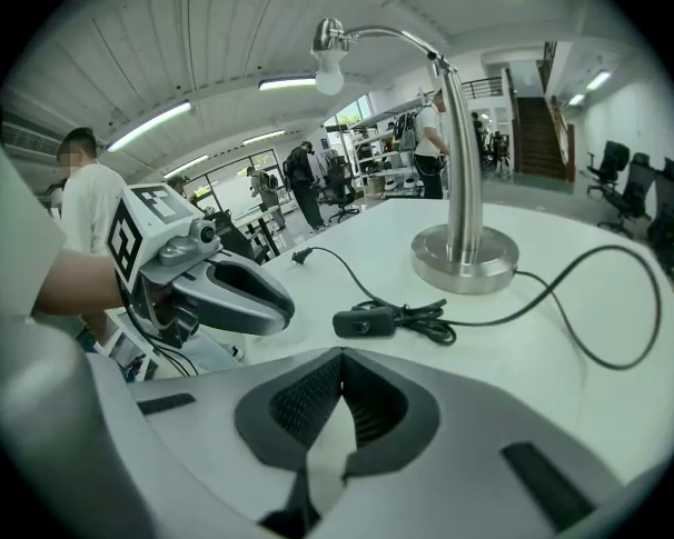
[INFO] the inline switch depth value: 16.2 centimetres
